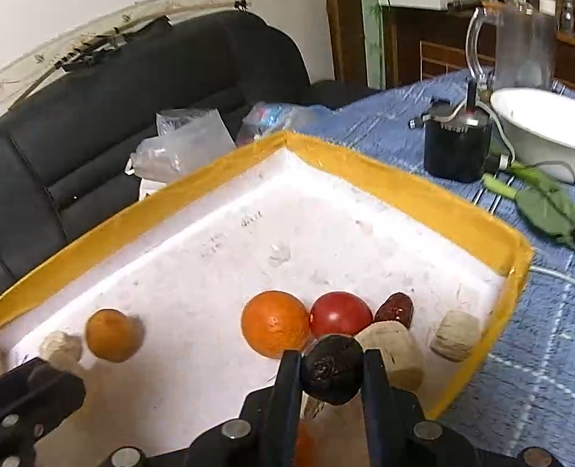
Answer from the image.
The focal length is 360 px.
3D dist the small dark red fruit located at x=395, y=308 to the black container located at x=457, y=148 (centimetres): 16.0
range the point at x=136, y=281 to the red tomato located at x=340, y=315 (centimetres): 15.7
direct distance the point at x=46, y=94–the point at x=231, y=251 (centimetres): 86.8
farther of the black container located at x=457, y=148 and the small dark red fruit located at x=395, y=308: black container
farther from lens, the point at x=81, y=93 or the red tomato located at x=340, y=315: point at x=81, y=93
direct distance the point at x=81, y=93–the point at x=193, y=196 (centimetres): 76.5
range to the point at x=485, y=168 (centimetres): 27.5
